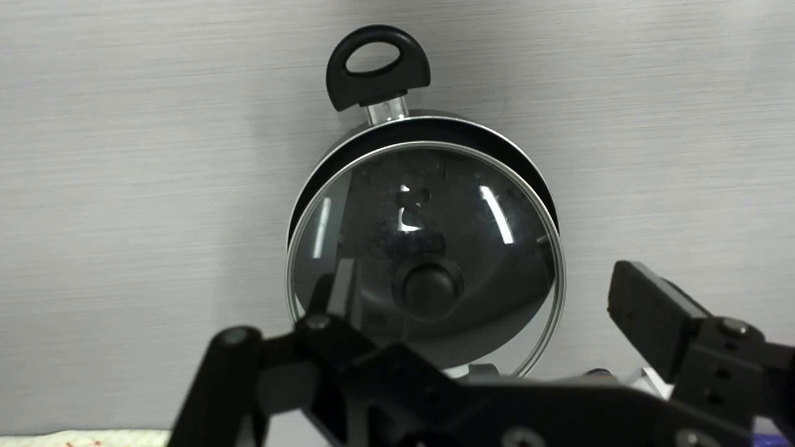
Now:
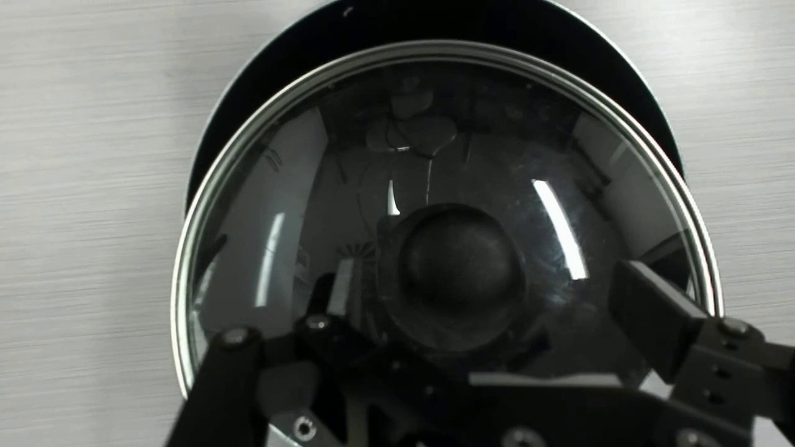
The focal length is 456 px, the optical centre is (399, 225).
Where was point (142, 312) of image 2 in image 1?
[242, 267]
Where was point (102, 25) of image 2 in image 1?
[200, 84]
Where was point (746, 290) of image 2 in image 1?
[617, 257]
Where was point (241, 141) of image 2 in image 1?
[317, 204]
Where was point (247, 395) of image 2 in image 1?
on the gripper
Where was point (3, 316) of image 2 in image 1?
[157, 268]
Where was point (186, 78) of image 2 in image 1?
[260, 121]
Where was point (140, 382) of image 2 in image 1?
[244, 305]
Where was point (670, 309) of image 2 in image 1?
on the gripper
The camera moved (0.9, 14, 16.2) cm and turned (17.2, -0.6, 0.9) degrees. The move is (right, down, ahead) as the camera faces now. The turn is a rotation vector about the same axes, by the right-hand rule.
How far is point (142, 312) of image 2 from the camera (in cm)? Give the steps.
Match in image 1: (242, 267)
Lens distortion: small
Corrected for the turn = (242, 267) rotated by (-17.2, 0.6, -0.9) degrees = (237, 416)
Parallax in y = 416 - 312 = 104 px
Pixels from centre = 416 - 225 = 191 px
Depth = (focal length · move down - pixels from centre · move ahead) / parallax = (456 · 14 - 191 · 16.2) / 104 = (6384 - 3094.2) / 104 = 3289.8 / 104 = 31.6 cm
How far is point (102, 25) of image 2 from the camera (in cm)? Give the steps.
Match in image 1: (200, 84)
Lens distortion: small
Corrected for the turn = (200, 84) rotated by (-17.2, 0.6, -0.9) degrees = (213, 228)
Parallax in y = 228 - 25 = 203 px
Pixels from centre = 228 - 225 = 3 px
Depth = (focal length · move down - pixels from centre · move ahead) / parallax = (456 · 14 - 3 · 16.2) / 203 = (6384 - 48.6) / 203 = 6335.4 / 203 = 31.2 cm
